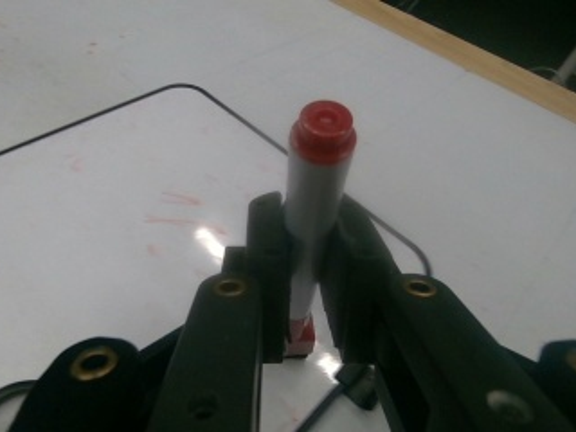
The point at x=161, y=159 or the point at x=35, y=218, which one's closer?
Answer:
The point at x=35, y=218
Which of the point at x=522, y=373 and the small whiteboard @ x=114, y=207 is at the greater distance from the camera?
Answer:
The small whiteboard @ x=114, y=207
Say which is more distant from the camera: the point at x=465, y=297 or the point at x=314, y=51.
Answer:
The point at x=314, y=51
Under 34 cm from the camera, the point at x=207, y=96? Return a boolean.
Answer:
True
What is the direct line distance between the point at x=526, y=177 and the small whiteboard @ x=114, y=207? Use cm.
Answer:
About 25.0 cm
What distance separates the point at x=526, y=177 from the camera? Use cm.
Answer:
About 25.8 cm
